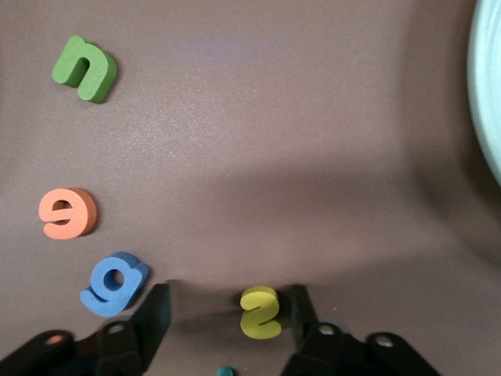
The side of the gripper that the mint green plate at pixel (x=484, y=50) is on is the right.
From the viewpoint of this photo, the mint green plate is 111 mm away.
